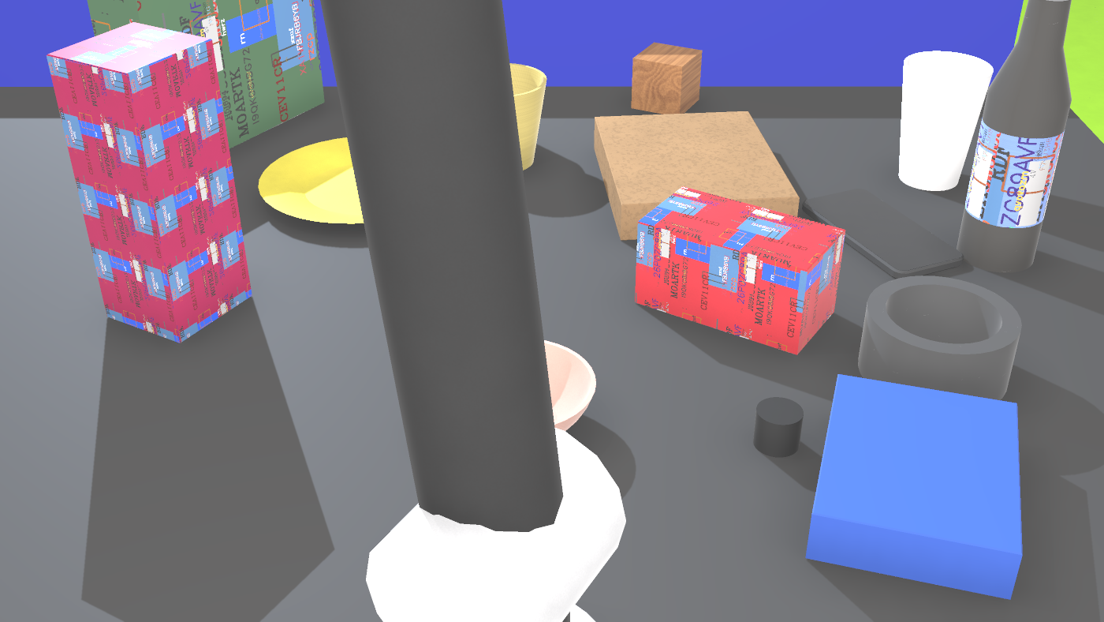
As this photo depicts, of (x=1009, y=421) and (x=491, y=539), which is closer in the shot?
(x=491, y=539)

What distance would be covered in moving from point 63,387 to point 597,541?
1.526ft

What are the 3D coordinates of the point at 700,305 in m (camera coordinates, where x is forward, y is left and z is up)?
(0.884, -0.109, 0.004)

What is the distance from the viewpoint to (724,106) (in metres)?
1.253

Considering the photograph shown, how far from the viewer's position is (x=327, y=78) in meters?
1.459

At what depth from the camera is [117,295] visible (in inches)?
34.76

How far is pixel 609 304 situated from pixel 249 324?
0.270 metres

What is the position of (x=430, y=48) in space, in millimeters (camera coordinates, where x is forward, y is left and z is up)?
(398, 40, 87)

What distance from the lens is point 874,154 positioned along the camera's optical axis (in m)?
1.149

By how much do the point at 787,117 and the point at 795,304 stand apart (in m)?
0.441

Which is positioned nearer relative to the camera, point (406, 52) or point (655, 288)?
point (406, 52)

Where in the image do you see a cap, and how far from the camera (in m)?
[777,427], 0.747 m

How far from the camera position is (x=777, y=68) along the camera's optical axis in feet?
4.752

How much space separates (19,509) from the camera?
0.719 metres

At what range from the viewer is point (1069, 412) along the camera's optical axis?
0.798 metres

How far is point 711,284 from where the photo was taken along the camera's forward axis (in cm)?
87.0

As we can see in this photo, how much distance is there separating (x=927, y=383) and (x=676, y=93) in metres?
0.519

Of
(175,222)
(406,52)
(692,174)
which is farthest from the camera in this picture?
(692,174)
